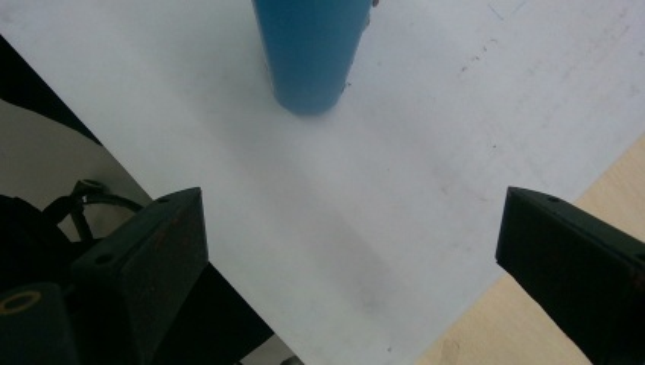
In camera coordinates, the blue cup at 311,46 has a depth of 11.7 centimetres.
